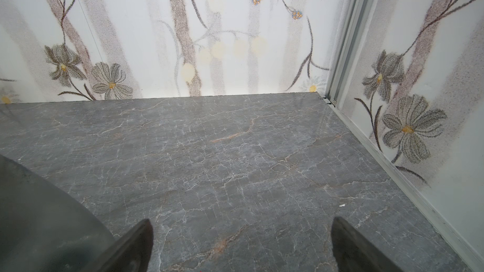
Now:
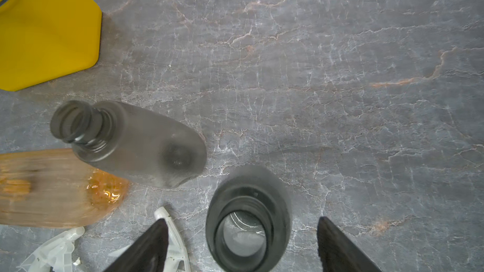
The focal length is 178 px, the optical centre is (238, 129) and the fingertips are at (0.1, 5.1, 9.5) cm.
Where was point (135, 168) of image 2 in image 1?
out of view
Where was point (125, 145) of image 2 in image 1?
out of view
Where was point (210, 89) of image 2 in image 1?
[61, 170]
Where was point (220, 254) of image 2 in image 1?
out of view
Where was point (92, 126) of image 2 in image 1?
out of view
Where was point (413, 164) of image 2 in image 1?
[242, 183]
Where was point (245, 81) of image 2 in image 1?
[103, 157]
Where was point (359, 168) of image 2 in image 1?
[200, 199]
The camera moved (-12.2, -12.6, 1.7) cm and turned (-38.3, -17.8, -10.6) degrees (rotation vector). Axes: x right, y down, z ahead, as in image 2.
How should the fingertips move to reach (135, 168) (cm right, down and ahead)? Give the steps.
Same point in image 1: out of view, so can't triangulate
Depth ≈ 14.8 cm
Right of the camera = (x − centre x) × depth ÷ focal length = (135 − 238) × 14.8 ÷ 178 = -8.6 cm
Down from the camera = (y − centre y) × depth ÷ focal length = (168 − 129) × 14.8 ÷ 178 = 3.2 cm
From the fingertips = (right, down, depth) − fingertips = (-8.6, 3.2, 14.8) − (0.1, 5.1, 9.5) = (-8.7, -1.9, 5.3) cm
Would the fingertips close on that exact spot? no
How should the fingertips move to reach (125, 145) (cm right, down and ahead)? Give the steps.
Same point in image 1: out of view, so can't triangulate
Depth ≈ 13.2 cm
Right of the camera = (x − centre x) × depth ÷ focal length = (125 − 238) × 13.2 ÷ 178 = -8.4 cm
Down from the camera = (y − centre y) × depth ÷ focal length = (145 − 129) × 13.2 ÷ 178 = 1.2 cm
From the fingertips = (right, down, depth) − fingertips = (-8.4, 1.2, 13.2) − (0.1, 5.1, 9.5) = (-8.5, -3.9, 3.7) cm
Would the fingertips close on that exact spot? no
